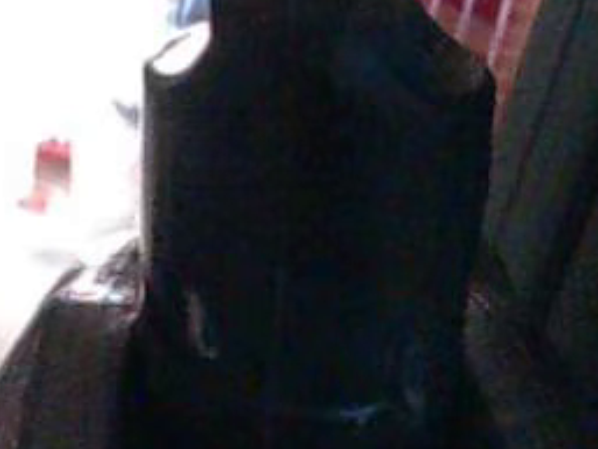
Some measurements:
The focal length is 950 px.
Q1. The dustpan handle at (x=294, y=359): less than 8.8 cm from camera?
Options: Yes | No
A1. Yes

